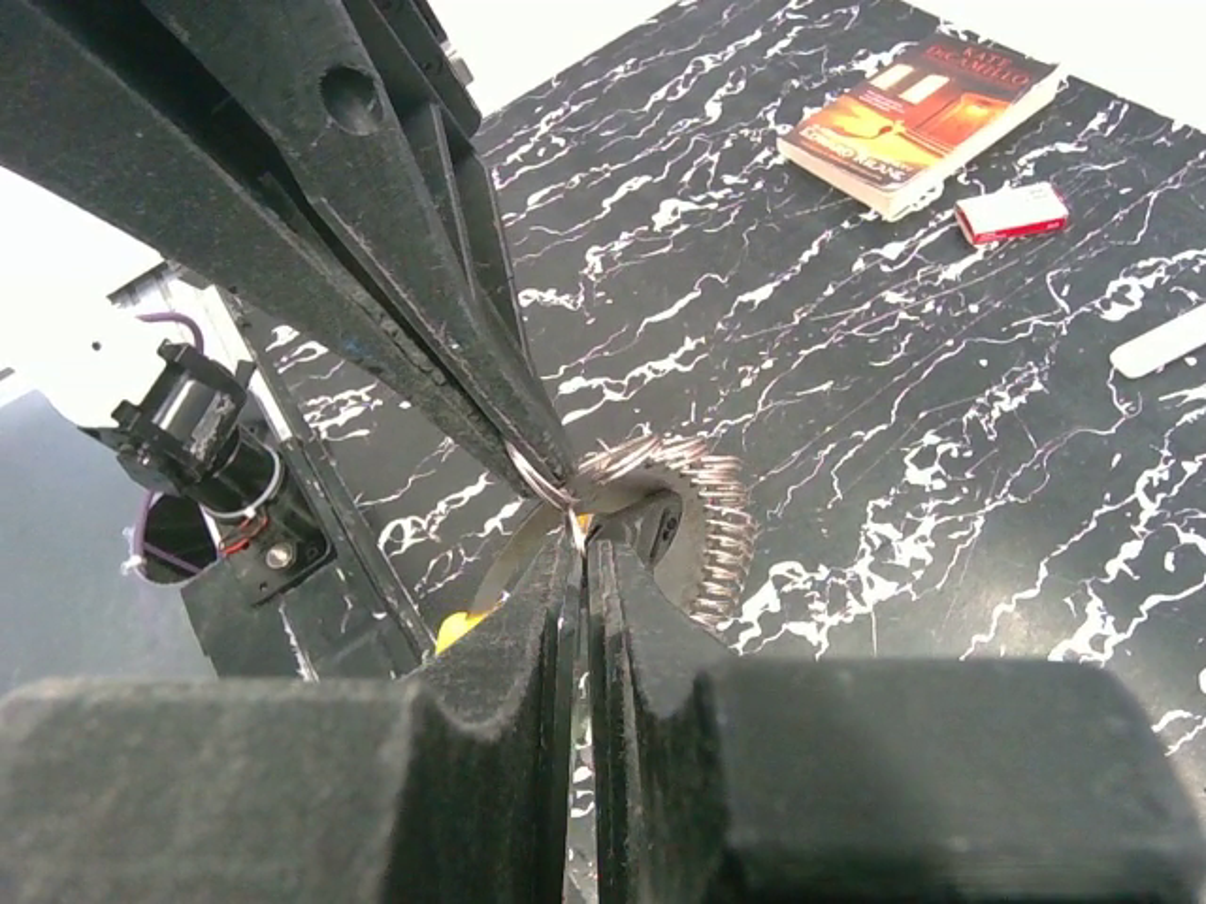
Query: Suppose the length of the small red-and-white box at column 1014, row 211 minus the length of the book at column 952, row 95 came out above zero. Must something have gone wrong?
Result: yes
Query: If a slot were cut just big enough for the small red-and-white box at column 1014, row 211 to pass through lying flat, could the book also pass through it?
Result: no
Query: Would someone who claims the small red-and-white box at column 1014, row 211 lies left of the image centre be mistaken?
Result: yes
